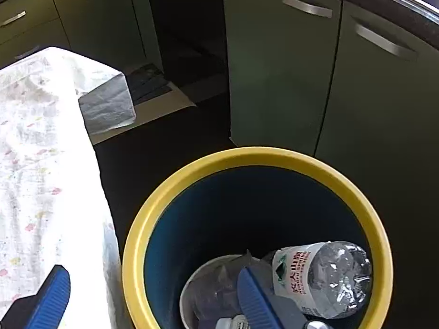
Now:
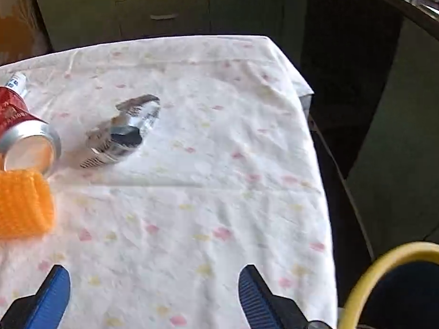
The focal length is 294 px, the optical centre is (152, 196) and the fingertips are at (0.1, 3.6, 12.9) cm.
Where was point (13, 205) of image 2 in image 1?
out of view
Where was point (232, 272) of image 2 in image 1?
out of view
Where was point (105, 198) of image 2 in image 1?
out of view
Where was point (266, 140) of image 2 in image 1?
[30, 132]
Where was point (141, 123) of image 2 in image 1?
out of view
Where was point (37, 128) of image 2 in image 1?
out of view
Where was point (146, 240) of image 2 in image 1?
out of view
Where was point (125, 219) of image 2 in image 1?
out of view
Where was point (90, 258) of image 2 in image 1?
out of view
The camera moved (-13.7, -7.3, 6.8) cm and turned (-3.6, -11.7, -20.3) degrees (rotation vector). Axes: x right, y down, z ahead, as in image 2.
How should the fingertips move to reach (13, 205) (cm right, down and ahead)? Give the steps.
Match in image 1: out of view, so can't triangulate
Depth by eye ≈ 18.7 cm
Right of the camera ≈ -9.6 cm
Down from the camera ≈ 0.6 cm
From the fingertips = (right, down, depth) − fingertips = (-9.6, 0.6, 18.7) − (0.1, 3.6, 12.9) = (-9.7, -3.0, 5.8) cm
Between the fingers? no
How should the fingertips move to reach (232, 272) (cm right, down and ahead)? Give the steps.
Match in image 1: out of view, so can't triangulate
Depth by eye ≈ 17.8 cm
Right of the camera ≈ 5.1 cm
Down from the camera ≈ 4.8 cm
From the fingertips = (right, down, depth) − fingertips = (5.1, 4.8, 17.8) − (0.1, 3.6, 12.9) = (5.0, 1.2, 4.9) cm
Between the fingers? no
